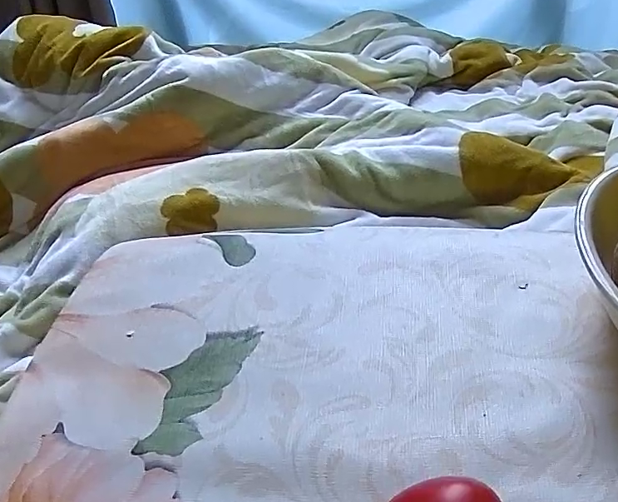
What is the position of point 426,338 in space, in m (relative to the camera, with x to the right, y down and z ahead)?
(0.045, 0.033, 0.233)

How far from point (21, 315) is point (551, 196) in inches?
22.14

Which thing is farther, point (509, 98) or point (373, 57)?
point (373, 57)

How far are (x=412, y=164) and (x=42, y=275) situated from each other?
0.421 m

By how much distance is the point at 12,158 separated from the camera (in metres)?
0.789

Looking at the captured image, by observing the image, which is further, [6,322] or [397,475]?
[6,322]

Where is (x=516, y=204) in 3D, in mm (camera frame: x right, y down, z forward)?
(215, -54, 631)

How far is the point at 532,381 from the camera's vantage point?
0.675 feet

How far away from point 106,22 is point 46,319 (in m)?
0.973

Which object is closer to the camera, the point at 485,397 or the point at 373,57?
the point at 485,397

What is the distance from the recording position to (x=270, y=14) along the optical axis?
1.431 m

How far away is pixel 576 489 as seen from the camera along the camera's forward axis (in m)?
0.166

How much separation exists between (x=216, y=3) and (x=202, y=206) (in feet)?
3.155

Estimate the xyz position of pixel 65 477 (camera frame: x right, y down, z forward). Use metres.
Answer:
(-0.091, 0.074, 0.201)

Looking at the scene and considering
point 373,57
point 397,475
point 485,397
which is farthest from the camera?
point 373,57

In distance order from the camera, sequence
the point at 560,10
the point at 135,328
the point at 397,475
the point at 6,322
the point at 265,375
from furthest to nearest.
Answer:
the point at 560,10 → the point at 6,322 → the point at 135,328 → the point at 265,375 → the point at 397,475

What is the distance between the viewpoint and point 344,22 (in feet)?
3.984

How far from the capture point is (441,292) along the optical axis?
0.835ft

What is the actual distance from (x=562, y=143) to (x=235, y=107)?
432 millimetres

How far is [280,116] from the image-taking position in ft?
2.755

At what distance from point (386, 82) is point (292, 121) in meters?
0.206

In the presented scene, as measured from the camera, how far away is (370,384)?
21.6 centimetres

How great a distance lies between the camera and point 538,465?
17.6 centimetres
